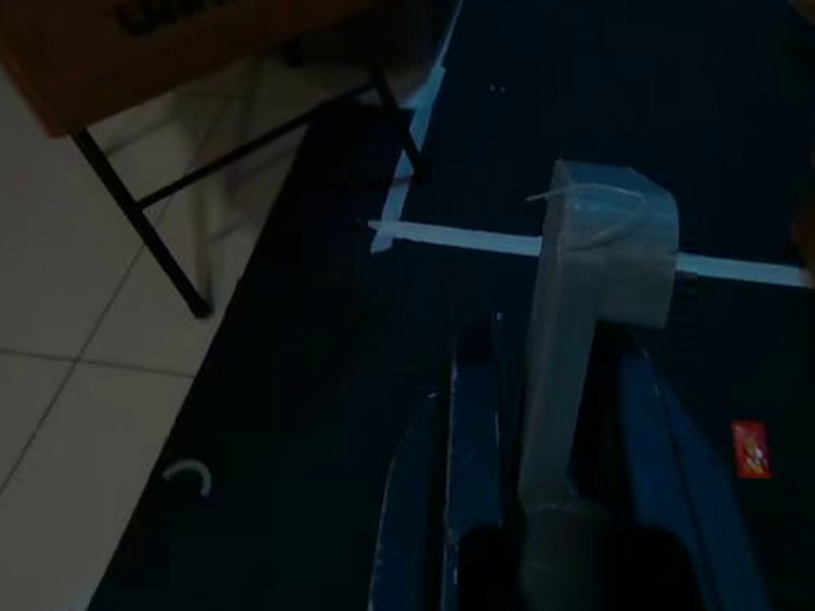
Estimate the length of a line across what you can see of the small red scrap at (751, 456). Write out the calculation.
True size ≈ 6.4 cm
Endpoints: (747, 421), (754, 477)
Size in pixels = √((754 − 747)² + (477 − 421)²) = 56 px
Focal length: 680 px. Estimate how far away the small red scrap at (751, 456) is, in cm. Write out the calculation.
Depth = focal length × true size / size in pixels = 680 × 6.4 / 56 = 77.7 cm
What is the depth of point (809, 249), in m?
0.914
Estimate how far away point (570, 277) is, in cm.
7.5
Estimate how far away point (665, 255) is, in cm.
7.7
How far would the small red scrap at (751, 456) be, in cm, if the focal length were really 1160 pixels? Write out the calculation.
Depth = focal length × true size / size in pixels = 1160 × 6.4 / 56 = 132.6 cm
